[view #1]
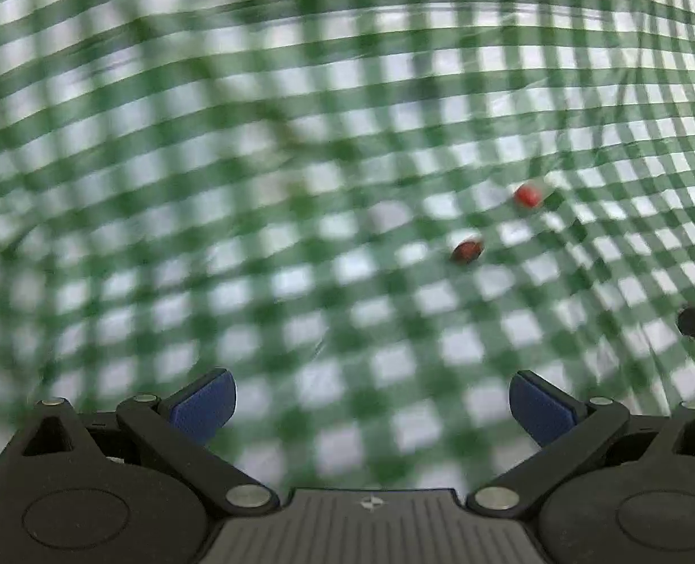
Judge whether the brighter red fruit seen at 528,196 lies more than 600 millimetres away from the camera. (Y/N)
N.
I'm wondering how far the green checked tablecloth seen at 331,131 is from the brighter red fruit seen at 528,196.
~236 millimetres.
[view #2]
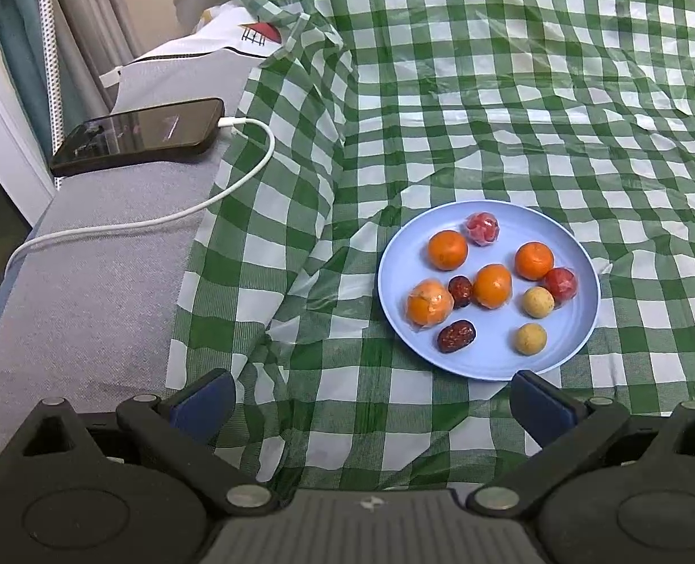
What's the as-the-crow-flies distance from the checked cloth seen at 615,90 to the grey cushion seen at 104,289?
~716 millimetres.
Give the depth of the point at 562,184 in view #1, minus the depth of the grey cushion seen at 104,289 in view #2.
234 millimetres.
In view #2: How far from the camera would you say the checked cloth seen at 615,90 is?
~523 millimetres.
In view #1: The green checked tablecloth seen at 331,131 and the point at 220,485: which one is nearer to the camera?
The point at 220,485.
